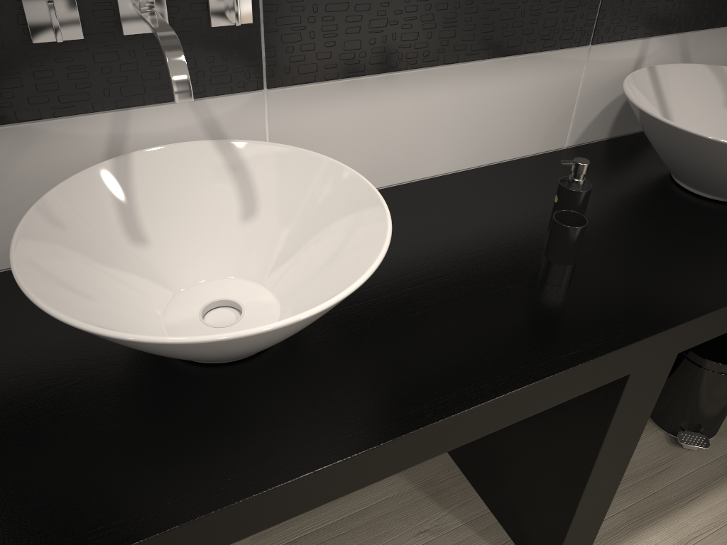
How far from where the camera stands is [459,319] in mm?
1122

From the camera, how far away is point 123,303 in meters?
1.00

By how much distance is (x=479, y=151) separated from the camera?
5.23 feet

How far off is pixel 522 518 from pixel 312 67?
1.22m

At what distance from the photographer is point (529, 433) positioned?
4.90 ft

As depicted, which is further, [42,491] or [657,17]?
[657,17]

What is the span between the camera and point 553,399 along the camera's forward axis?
1.06 metres

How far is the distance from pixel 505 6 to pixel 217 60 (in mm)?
656

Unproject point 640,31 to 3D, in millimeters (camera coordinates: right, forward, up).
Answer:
(717, 1632, 571)

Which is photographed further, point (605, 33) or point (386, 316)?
point (605, 33)

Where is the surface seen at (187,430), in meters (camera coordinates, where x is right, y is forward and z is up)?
(-0.25, 0.90, -0.25)

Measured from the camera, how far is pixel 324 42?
4.08ft

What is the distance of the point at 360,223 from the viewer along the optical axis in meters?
1.04

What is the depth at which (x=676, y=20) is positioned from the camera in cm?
168

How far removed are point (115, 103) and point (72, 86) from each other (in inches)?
2.9

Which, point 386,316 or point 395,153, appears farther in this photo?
point 395,153

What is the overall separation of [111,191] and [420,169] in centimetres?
73

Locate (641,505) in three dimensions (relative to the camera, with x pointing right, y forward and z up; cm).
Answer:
(79, 179, -72)

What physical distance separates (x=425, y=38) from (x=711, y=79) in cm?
88

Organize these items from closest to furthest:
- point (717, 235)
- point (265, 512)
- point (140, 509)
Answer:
1. point (140, 509)
2. point (265, 512)
3. point (717, 235)

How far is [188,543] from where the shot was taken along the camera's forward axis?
2.64 ft

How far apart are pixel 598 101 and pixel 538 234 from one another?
0.56 metres

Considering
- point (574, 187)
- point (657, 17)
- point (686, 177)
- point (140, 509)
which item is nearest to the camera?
point (140, 509)
